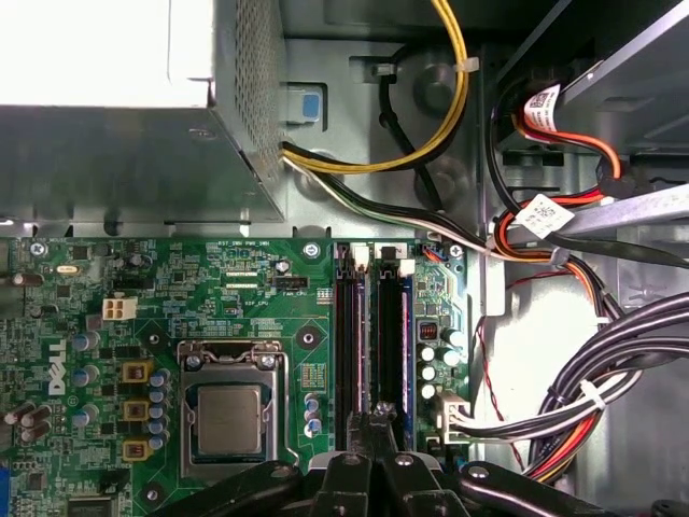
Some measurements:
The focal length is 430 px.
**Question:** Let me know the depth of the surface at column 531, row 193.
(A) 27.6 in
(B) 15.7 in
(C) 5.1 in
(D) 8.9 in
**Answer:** (D) 8.9 in

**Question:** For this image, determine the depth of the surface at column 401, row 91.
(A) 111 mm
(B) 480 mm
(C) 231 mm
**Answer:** (C) 231 mm

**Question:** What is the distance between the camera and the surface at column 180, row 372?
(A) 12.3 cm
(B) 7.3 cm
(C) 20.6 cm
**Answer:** (C) 20.6 cm

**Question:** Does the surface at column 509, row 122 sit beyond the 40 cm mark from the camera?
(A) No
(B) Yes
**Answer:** (A) No

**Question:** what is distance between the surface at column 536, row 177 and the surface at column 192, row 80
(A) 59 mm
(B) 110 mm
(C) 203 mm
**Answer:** (C) 203 mm

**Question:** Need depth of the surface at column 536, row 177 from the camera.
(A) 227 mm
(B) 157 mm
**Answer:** (A) 227 mm

